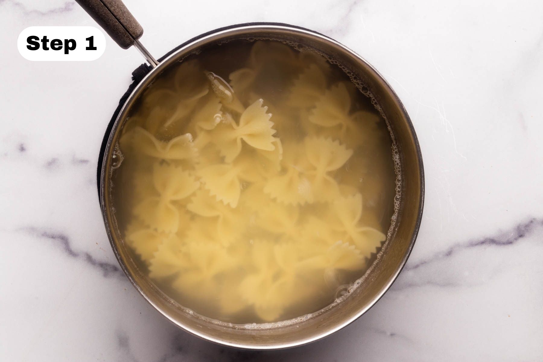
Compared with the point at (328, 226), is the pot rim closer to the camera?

Yes.

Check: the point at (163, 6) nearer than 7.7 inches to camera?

No.

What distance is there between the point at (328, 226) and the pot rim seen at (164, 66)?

They're about 6.3 inches apart.

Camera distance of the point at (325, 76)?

16.2 inches.

